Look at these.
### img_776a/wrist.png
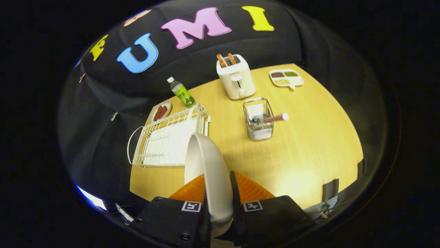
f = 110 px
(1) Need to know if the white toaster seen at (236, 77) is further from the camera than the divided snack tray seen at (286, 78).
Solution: no
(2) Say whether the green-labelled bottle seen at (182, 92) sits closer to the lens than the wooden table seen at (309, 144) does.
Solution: no
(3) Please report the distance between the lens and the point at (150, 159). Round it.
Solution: approx. 0.45 m
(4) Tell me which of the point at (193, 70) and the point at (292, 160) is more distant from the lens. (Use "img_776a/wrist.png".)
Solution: the point at (193, 70)
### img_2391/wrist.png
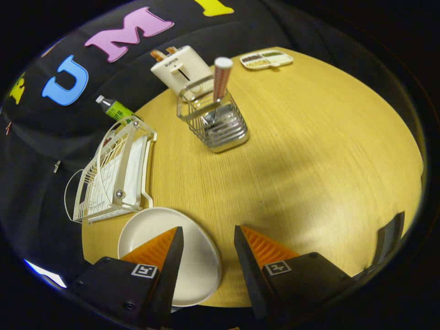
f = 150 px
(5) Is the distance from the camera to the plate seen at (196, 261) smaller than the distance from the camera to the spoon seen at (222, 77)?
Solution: no
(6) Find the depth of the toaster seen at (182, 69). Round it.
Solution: approx. 0.27 m
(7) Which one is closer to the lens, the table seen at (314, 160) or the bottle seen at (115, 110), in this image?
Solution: the table
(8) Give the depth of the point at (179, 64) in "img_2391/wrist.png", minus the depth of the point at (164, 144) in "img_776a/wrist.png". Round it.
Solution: -0.21 m
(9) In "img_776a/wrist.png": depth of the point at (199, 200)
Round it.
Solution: approx. 0.07 m
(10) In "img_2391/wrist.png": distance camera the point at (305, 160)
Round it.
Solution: approx. 0.17 m
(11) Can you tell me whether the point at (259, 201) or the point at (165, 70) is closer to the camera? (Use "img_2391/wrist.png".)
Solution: the point at (259, 201)
